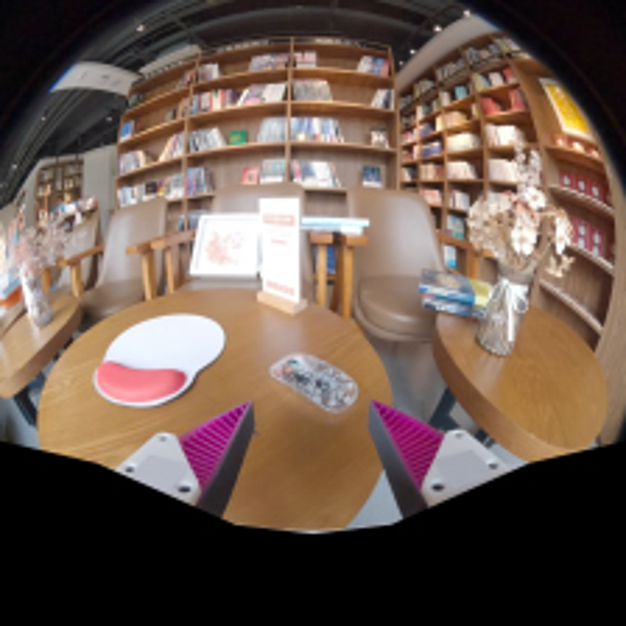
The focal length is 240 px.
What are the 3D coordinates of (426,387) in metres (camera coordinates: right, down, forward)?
(0.538, 0.358, 1.039)

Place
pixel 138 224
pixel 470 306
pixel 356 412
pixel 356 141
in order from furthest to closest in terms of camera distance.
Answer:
pixel 356 141 → pixel 138 224 → pixel 470 306 → pixel 356 412

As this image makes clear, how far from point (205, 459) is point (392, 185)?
2212 millimetres

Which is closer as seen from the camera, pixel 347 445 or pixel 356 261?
pixel 347 445

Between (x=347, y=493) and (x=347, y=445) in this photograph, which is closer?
(x=347, y=493)

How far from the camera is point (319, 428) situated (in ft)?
0.792

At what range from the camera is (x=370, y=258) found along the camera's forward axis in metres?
1.050

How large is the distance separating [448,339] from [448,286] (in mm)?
176

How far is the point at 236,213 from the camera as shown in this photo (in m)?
1.035

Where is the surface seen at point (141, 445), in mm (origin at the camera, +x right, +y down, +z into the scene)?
(-190, 148, 185)

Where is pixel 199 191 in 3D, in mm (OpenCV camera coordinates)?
(-972, -1032, 1748)

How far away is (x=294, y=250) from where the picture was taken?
0.439m

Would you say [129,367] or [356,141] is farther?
[356,141]

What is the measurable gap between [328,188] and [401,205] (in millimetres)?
890

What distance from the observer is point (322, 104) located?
4.623ft

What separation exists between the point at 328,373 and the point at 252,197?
1.008 m

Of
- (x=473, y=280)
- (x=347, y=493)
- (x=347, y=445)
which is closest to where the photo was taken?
(x=347, y=493)

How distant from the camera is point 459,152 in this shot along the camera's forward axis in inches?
75.29

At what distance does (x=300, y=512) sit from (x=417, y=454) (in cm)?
13.8

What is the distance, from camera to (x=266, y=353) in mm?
362

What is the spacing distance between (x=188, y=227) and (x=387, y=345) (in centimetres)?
185.3

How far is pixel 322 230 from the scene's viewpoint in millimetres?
782

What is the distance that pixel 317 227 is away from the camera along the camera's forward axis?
763mm
